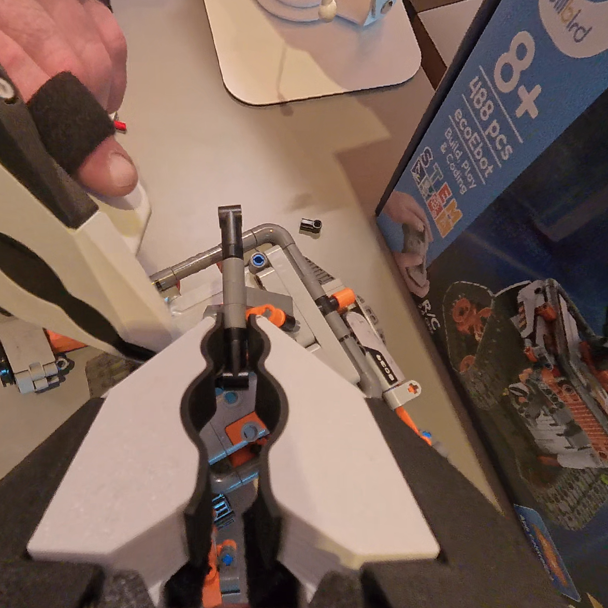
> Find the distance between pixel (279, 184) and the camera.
34.2 cm
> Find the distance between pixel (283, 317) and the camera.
17.2 cm
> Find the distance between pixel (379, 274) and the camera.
32.9 cm
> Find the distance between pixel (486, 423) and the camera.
28.0 cm
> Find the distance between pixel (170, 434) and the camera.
7.8 cm
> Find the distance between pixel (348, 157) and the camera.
36.1 cm
